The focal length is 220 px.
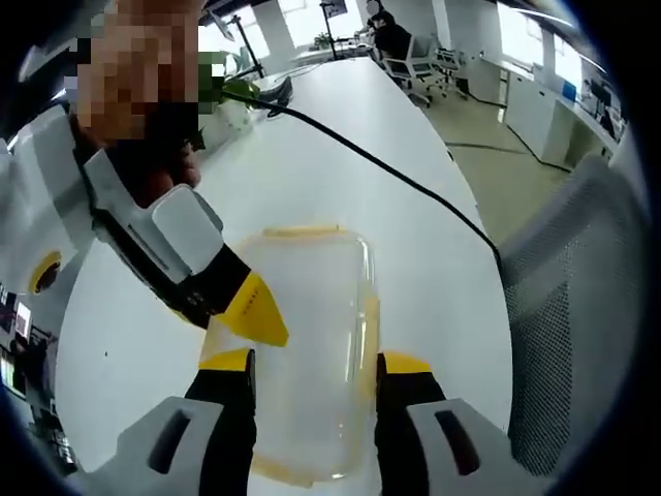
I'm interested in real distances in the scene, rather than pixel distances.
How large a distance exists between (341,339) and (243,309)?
0.13 meters

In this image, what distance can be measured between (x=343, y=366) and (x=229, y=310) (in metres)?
0.13

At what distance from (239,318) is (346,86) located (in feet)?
2.58

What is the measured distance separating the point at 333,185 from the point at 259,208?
0.11 meters

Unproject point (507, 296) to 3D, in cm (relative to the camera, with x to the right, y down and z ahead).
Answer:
(20.9, 5.2, 18.3)

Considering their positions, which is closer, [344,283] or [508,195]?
[344,283]

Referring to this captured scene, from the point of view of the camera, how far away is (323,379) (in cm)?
16.9

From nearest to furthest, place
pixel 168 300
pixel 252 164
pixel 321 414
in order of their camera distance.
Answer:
1. pixel 168 300
2. pixel 321 414
3. pixel 252 164

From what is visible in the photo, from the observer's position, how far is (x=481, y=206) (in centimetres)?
117.5

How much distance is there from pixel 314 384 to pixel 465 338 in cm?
14.3

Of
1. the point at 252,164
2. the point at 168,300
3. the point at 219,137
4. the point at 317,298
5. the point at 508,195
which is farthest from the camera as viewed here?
the point at 508,195

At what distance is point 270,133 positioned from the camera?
466mm

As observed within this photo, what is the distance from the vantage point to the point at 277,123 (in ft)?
1.63

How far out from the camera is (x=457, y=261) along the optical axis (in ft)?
0.66

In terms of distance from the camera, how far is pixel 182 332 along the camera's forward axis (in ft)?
0.73

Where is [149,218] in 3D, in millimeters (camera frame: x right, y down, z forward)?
(-60, -11, 56)

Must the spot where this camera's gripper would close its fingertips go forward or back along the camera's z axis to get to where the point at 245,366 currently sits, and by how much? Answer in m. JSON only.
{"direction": "back", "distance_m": 0.040}

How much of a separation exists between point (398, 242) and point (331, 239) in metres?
0.08

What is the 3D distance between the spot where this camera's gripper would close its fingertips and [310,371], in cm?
7.8

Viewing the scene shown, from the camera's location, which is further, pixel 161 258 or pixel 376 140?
pixel 376 140

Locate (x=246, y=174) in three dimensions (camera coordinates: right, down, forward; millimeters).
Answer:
(-151, -146, 380)

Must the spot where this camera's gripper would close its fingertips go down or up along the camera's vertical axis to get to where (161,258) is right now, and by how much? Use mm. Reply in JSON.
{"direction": "up", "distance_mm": 48}

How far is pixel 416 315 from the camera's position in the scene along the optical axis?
18.3cm

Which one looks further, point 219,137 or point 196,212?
point 219,137

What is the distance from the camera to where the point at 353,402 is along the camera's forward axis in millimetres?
152

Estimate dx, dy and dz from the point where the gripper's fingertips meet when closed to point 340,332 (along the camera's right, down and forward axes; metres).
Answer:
(0.016, 0.024, 0.066)

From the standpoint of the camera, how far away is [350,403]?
5.99 inches
